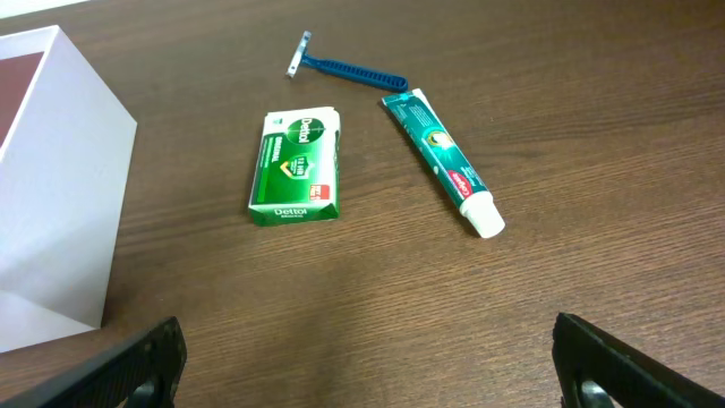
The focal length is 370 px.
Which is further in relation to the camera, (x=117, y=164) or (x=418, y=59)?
(x=418, y=59)

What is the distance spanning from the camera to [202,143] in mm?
310

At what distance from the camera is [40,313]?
191 mm

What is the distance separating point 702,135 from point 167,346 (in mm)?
353

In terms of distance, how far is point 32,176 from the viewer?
0.650ft

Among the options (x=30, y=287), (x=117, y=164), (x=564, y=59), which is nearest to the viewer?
(x=30, y=287)

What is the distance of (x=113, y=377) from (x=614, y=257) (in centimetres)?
25.0

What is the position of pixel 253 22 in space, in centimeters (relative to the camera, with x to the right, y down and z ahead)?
(-12.0, -20.5, 41.4)

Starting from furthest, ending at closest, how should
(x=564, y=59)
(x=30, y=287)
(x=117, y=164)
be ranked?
(x=564, y=59)
(x=117, y=164)
(x=30, y=287)

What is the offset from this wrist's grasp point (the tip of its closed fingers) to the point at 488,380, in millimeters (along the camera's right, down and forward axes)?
(67, 57, 95)

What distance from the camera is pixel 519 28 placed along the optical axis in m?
0.358

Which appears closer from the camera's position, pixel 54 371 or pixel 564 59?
pixel 54 371

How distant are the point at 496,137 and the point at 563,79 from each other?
9.2cm

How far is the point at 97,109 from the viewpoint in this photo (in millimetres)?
276

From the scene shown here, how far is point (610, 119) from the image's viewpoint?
0.281 metres

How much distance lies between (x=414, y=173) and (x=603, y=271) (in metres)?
0.133

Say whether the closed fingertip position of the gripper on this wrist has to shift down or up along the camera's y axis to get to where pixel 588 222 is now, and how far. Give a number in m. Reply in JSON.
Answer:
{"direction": "up", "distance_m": 0.022}

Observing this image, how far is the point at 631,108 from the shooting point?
0.285m

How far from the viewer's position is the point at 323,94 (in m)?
0.330

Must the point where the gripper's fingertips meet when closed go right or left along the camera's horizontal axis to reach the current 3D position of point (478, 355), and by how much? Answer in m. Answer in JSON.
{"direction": "right", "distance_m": 0.064}

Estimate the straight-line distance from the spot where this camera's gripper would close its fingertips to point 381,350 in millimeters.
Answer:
119

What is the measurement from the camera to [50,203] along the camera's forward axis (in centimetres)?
20.6

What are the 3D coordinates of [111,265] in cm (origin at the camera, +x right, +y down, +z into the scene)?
(-16.9, 4.3, 24.9)

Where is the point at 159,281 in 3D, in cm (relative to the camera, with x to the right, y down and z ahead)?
(-13.2, 5.2, 24.1)

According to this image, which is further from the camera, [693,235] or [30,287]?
[693,235]

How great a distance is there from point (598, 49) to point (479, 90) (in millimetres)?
122

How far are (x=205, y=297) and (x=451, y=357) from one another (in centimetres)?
15.3
